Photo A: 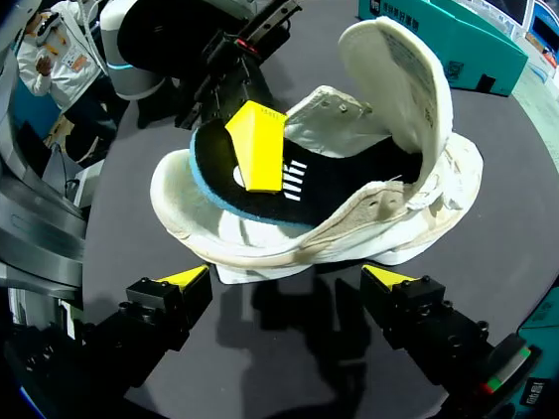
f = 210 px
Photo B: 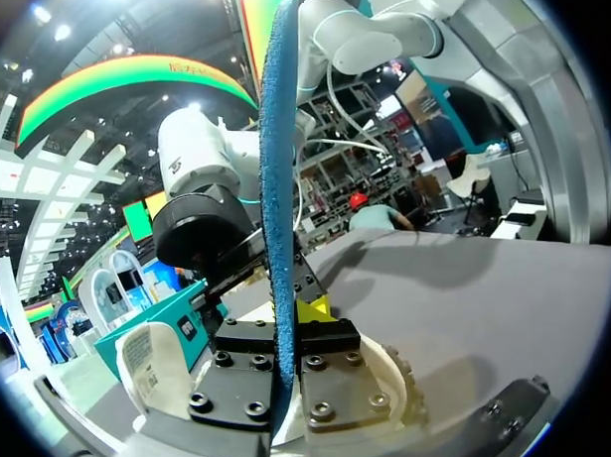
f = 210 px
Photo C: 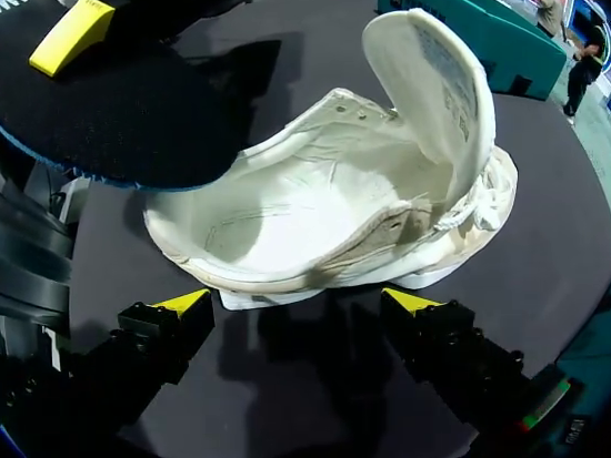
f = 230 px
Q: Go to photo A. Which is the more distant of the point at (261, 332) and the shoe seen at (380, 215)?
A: The point at (261, 332).
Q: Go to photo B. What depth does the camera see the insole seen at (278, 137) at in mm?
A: 52 millimeters.
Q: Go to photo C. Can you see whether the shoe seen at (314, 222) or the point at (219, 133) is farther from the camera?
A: The shoe seen at (314, 222).
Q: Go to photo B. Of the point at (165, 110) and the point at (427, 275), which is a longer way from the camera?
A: The point at (165, 110).
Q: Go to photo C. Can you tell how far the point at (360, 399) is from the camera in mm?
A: 149 millimeters.
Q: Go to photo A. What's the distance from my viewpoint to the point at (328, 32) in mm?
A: 340 millimeters.
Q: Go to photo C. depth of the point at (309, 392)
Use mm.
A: 155 millimeters.
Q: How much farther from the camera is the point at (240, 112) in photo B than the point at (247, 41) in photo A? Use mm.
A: 5312 millimeters.
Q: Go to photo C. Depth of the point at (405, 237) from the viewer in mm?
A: 98 millimeters.
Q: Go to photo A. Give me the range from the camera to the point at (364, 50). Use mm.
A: 68 millimeters.
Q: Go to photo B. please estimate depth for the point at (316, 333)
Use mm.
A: 76 millimeters.
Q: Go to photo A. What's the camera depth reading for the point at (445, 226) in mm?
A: 132 millimeters.
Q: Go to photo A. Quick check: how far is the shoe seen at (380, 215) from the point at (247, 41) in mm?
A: 129 millimeters.
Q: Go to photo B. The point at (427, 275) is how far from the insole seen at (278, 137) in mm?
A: 333 millimeters.
